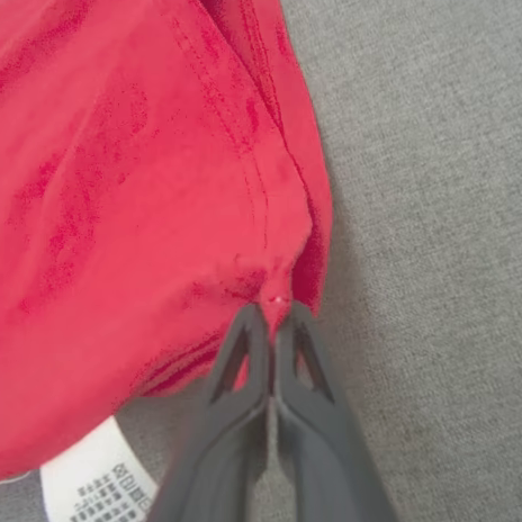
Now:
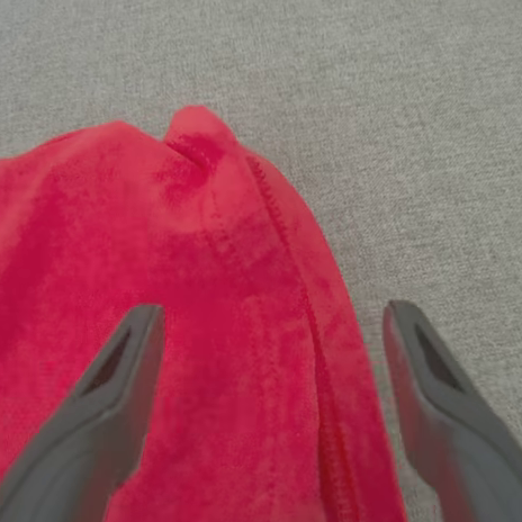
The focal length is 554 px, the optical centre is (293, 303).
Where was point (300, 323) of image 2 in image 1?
[260, 67]
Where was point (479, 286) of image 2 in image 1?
[394, 16]
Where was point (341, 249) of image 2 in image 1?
[292, 23]
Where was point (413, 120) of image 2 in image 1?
out of view
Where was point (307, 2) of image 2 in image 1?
out of view
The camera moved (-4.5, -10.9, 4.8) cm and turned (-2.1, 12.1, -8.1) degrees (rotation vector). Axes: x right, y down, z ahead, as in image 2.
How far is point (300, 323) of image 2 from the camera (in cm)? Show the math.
In image 1: (260, 67)
Lens distortion: small
Corrected for the turn = (260, 67) rotated by (2.1, -12.1, 8.1) degrees = (175, 24)
Shift in y = 24 - 323 = -299 px
Pixels from centre = 24 - 303 = -279 px
Depth = (focal length · move down - pixels from centre · move ahead) / shift = (554 · (-10.9) - (-279) · 4.8) / (-299) = (-6038.6 - (-1339.2)) / (-299) = -4699.4 / (-299) = 15.7 cm
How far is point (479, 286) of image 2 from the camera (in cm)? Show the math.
In image 1: (394, 16)
Lens distortion: small
Corrected for the turn = (394, 16) rotated by (2.1, -12.1, 8.1) degrees = (318, 6)
Shift in y = 6 - 286 = -280 px
Pixels from centre = 6 - 303 = -297 px
Depth = (focal length · move down - pixels from centre · move ahead) / shift = (554 · (-10.9) - (-297) · 4.8) / (-280) = (-6038.6 - (-1425.6)) / (-280) = -4613 / (-280) = 16.5 cm
